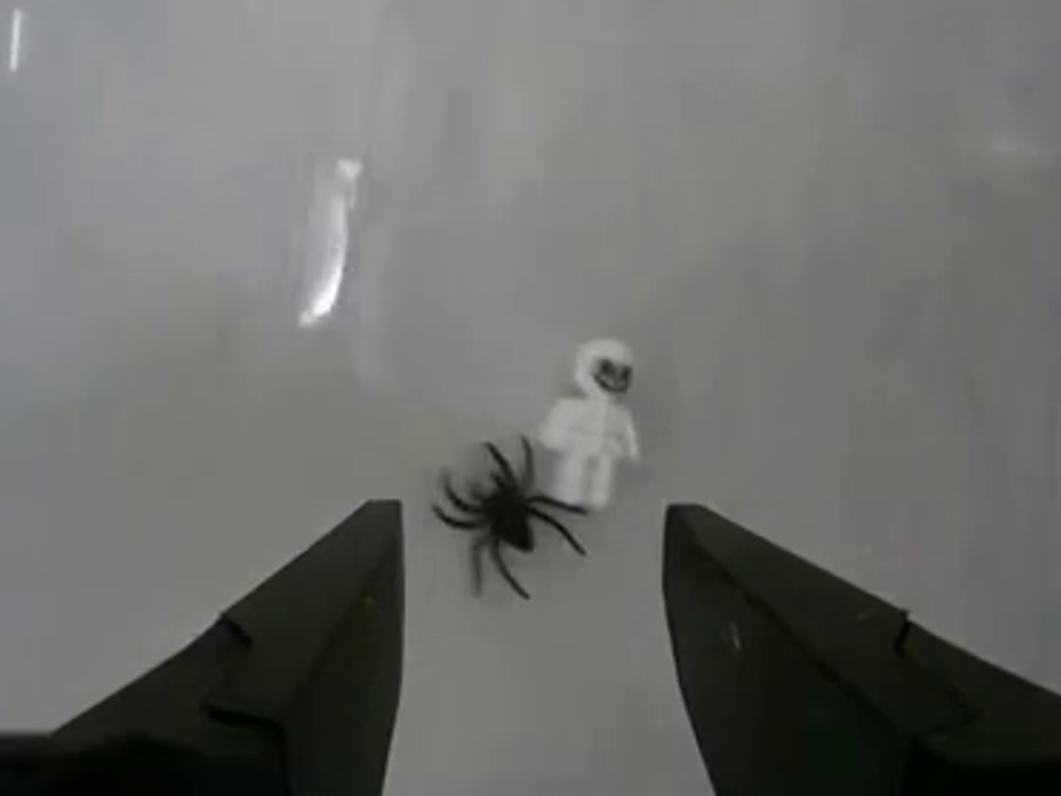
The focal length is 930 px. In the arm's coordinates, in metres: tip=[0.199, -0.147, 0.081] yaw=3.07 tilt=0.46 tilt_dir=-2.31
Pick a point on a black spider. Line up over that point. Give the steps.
Black spider: pixel (503, 517)
Going straight down, the gripper lands at: (384, 479)
Gap right in the image ≈ 0.026 m
Gap up in the image ≈ -0.009 m
Image right, in the arm's axes = (cos(yaw), sin(yaw)) = (cos(3.07), sin(3.07)) = (-0.997, 0.072)
Image up, in the arm's axes = (-sin(yaw), cos(yaw)) = (-0.072, -0.997)
Move = gap right · image right + gap up · image up = 0.026 · (-0.997, 0.072) + (-0.009) · (-0.072, -0.997) = (-0.025, 0.011) m
New position = tip + move = (0.199, -0.147) + (-0.025, 0.011) = (0.174, -0.136) m
Distance to move = √((-0.025)² + 0.011²) = 0.027 m
Already lined up (within 0.02 m)? 0.027 ≥ 0.02, so no
